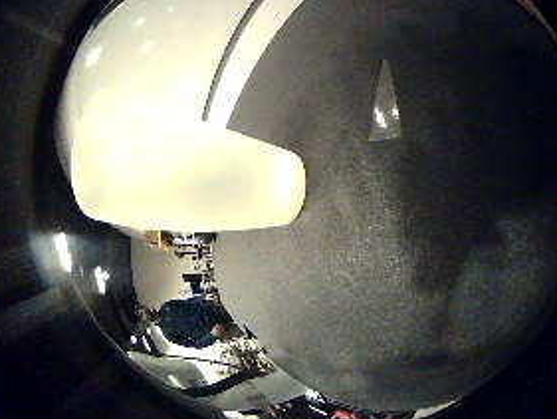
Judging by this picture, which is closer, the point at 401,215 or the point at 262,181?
the point at 401,215

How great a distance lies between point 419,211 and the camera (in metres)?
0.052

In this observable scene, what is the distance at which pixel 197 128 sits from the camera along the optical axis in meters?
0.075

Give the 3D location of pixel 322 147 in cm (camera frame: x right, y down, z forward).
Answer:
(3.5, -5.0, 11.2)

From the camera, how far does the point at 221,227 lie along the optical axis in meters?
0.104

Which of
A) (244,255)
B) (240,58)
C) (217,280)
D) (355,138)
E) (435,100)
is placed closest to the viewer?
(435,100)

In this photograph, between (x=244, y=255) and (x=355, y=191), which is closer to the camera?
(x=355, y=191)

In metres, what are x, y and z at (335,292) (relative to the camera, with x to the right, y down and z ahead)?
(0.037, 0.063, 0.101)

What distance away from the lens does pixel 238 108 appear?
0.532 metres

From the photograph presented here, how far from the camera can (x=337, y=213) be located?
9.9cm

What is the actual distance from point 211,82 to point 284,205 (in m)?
0.767

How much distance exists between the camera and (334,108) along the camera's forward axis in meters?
0.098

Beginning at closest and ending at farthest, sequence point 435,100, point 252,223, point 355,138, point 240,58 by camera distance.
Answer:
1. point 435,100
2. point 355,138
3. point 252,223
4. point 240,58

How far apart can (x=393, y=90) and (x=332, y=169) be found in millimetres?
71

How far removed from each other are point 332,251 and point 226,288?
0.484 metres

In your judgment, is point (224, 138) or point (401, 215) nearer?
point (401, 215)

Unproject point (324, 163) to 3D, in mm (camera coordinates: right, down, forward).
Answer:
(36, -35, 110)

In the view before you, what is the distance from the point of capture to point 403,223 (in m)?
0.060

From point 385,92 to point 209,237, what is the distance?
2.410 ft

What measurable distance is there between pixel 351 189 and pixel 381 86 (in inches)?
2.89

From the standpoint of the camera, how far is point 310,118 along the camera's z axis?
12.6 cm

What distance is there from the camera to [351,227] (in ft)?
0.294

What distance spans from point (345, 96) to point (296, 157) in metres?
0.068
